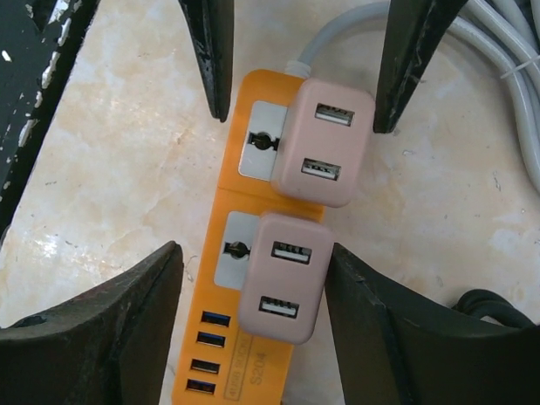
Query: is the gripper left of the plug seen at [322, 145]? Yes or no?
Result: yes
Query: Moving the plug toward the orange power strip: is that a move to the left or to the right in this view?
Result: left
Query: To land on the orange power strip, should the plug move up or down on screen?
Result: down
